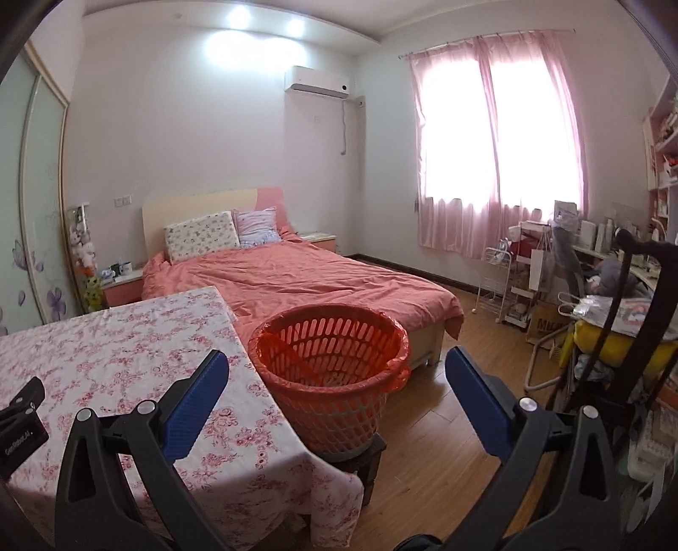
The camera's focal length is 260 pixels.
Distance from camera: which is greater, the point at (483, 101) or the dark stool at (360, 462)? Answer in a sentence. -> The farther one is the point at (483, 101).
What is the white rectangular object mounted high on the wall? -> It is an air conditioner.
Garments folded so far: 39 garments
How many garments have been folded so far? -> So far, 39 garments have been folded.
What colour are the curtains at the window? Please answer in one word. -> Pink
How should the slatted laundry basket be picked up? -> Grip its rim firmly and lift gently.
